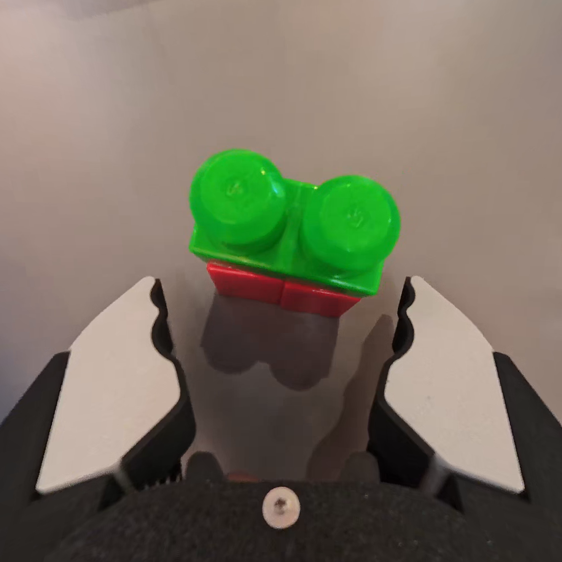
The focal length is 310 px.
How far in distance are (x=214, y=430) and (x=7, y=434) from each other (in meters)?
0.09

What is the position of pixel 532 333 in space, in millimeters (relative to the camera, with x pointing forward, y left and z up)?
(159, -133, -28)

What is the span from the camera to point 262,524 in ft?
0.15

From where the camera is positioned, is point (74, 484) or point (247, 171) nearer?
point (74, 484)

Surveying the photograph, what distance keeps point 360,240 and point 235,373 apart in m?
0.10

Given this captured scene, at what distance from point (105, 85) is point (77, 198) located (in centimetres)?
7.8

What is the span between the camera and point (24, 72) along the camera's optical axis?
19.3cm

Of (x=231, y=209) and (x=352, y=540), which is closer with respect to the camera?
(x=352, y=540)

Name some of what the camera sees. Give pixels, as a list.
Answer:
- green block (294,222)

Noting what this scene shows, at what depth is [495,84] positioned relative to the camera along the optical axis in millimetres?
210

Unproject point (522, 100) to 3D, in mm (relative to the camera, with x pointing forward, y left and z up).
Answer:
(207, -161, 120)

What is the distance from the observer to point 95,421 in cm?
6.6

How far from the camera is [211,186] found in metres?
0.08

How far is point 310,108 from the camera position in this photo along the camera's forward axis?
7.73 inches

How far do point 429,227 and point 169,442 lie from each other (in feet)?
0.55

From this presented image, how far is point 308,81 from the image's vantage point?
0.666ft

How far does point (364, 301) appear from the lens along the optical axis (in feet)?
0.53

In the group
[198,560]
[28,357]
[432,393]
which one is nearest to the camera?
[198,560]
